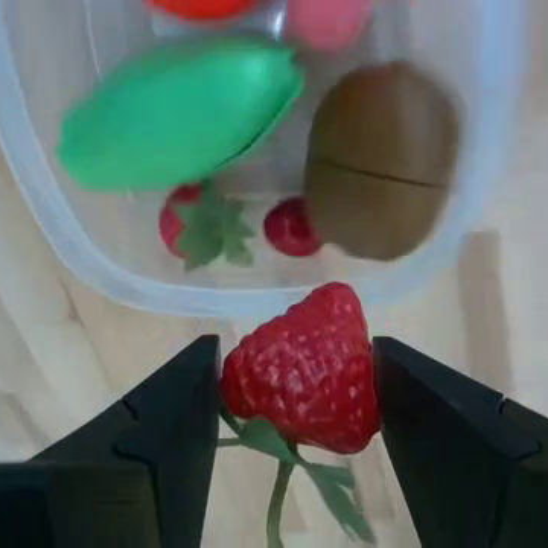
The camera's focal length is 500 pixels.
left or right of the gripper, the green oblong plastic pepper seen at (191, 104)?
From what I can see, left.

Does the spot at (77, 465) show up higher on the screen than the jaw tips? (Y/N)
N.

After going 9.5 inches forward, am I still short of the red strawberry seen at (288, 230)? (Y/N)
N

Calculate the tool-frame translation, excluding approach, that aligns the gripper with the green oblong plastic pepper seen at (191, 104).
You'd move 35 millimetres to the left and 49 millimetres up.

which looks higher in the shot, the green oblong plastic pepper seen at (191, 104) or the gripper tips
The green oblong plastic pepper seen at (191, 104) is higher in the shot.

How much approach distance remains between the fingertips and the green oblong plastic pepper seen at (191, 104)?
Around 85 millimetres to go.

